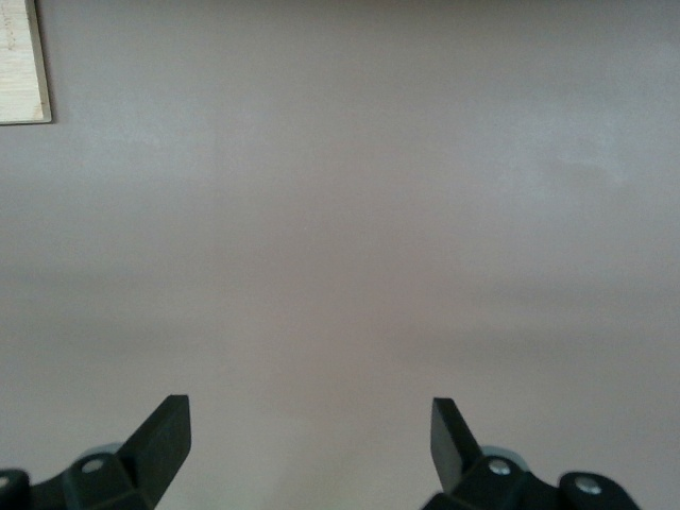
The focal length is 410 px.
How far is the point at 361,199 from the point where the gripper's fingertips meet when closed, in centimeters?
43.5

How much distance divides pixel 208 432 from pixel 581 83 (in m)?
0.736

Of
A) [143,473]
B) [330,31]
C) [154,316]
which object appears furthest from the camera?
[154,316]

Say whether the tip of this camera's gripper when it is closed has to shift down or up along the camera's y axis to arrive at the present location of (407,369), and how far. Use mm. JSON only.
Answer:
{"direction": "down", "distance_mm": 109}

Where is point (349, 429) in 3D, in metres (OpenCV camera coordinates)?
(0.010, 0.266, 0.631)

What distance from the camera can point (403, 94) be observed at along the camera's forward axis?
55.0 centimetres

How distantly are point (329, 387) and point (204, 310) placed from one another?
21.8 cm

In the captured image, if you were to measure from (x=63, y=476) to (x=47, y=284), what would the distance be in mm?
607

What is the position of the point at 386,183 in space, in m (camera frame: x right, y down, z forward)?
(0.060, -0.102, 0.570)

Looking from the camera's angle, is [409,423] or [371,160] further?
[409,423]

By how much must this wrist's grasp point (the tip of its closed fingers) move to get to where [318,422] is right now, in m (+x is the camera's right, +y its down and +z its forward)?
(-0.027, 0.194, 0.465)

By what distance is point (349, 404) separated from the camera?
2.047ft

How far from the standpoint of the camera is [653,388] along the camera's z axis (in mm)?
620

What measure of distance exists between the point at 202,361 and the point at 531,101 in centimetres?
59.6

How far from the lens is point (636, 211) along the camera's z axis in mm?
576

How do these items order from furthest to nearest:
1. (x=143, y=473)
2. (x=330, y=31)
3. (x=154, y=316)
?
(x=154, y=316) > (x=330, y=31) > (x=143, y=473)

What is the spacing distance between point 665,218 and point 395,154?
0.395 m

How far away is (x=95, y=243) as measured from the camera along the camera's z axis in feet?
1.915

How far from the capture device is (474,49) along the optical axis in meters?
0.541

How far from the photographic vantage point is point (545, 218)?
57.8 cm

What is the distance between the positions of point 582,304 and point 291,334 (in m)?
0.429

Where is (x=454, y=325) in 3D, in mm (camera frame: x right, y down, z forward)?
(164, 101, 603)

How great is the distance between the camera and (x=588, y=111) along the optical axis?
554mm

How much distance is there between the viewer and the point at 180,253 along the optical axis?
587 mm

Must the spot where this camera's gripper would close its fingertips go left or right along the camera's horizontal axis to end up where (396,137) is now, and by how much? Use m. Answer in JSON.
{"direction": "right", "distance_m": 0.085}

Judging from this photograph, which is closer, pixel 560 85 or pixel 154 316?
pixel 560 85

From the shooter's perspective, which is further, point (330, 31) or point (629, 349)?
point (629, 349)
